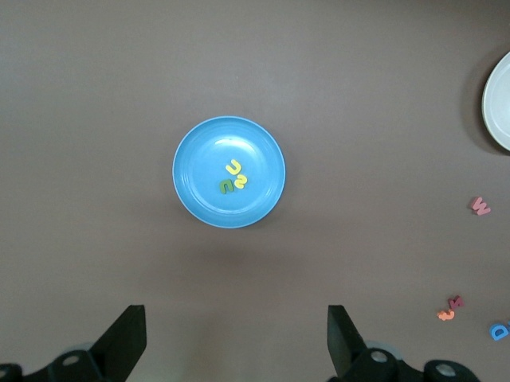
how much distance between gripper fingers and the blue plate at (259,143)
41.3 cm

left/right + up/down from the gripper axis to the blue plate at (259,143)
1.3 cm to the right / 11.9 cm up

